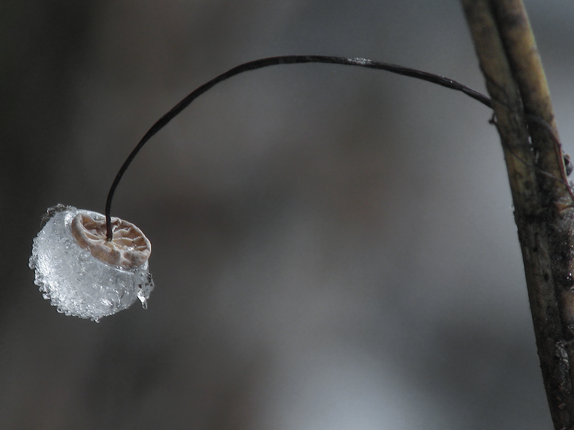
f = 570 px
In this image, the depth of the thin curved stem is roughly 4.6 cm.
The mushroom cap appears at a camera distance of 5.5 cm.
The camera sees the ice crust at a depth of 5.5 cm.
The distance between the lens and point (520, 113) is 4.2 cm.
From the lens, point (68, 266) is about 5.5 cm away.
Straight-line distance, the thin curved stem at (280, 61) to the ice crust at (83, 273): 2.8 cm.
